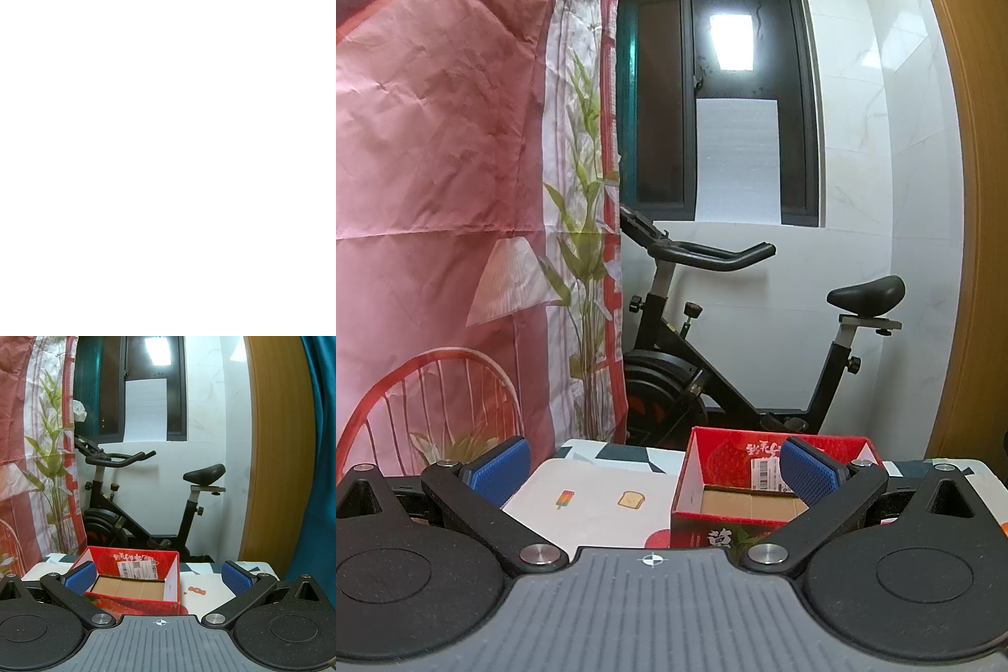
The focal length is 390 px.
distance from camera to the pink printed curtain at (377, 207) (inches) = 11.3
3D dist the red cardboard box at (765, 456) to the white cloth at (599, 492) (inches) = 11.4
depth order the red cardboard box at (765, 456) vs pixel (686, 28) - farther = pixel (686, 28)
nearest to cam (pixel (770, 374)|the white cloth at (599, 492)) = white cloth at (599, 492)
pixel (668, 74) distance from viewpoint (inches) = 53.9
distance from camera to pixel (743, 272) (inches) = 52.9
